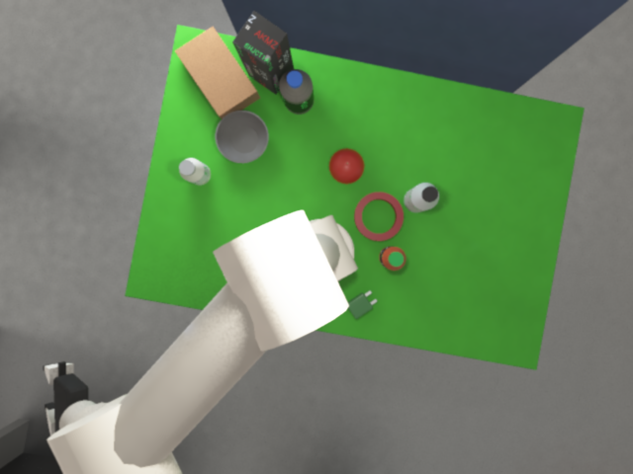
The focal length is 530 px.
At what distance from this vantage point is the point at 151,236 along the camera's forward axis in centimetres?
117.7

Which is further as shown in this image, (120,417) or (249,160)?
(249,160)

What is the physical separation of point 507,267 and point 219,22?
5.114 ft

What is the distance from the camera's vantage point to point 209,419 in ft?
6.93

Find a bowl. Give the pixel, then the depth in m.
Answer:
(241,136), 1.169 m

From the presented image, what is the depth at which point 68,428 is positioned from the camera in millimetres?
639

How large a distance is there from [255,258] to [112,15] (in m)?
1.96

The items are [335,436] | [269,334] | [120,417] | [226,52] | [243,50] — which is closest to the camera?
[269,334]

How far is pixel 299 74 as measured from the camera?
1.02 metres

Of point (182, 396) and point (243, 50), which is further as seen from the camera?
point (243, 50)

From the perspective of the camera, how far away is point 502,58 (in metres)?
1.50

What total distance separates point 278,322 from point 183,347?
121 millimetres

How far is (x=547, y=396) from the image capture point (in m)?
2.08

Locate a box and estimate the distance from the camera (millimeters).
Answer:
(218, 73), 1122 millimeters

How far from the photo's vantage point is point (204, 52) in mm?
1123

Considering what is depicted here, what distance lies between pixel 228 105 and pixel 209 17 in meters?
1.19

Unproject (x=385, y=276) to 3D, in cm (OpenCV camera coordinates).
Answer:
(15.3, 8.9, 116.4)

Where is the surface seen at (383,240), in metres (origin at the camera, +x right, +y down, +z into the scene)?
(0.145, 0.008, 1.141)

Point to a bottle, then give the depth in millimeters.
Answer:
[421,197], 1016 millimeters

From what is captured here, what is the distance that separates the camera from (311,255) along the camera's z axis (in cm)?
56.2
